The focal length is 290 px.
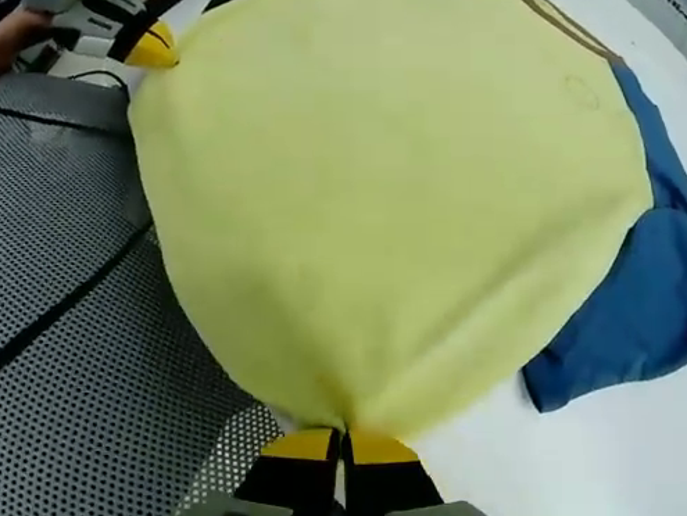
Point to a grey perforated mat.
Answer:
(54, 365)

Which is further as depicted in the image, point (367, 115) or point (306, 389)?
point (367, 115)

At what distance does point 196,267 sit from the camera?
0.429 feet

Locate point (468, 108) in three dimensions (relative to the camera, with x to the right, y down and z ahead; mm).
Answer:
(68, -84, 136)

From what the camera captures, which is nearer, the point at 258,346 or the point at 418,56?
the point at 258,346

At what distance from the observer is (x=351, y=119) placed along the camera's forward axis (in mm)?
141

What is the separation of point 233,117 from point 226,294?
0.349 feet

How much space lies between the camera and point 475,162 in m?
0.128

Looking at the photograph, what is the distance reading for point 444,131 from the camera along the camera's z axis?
134 millimetres

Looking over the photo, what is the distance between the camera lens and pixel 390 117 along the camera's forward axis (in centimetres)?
13.9

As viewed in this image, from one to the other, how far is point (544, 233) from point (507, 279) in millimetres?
33

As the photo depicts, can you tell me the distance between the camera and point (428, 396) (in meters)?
0.103

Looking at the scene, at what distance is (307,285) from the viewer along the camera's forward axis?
12.2 centimetres

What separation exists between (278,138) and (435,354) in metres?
0.129

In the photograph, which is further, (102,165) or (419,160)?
(102,165)

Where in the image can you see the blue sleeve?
[644, 296]

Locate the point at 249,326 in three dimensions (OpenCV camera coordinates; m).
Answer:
(-0.041, 0.029, 0.120)

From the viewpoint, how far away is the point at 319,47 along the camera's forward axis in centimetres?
16.0

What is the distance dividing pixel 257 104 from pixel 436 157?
0.106 metres
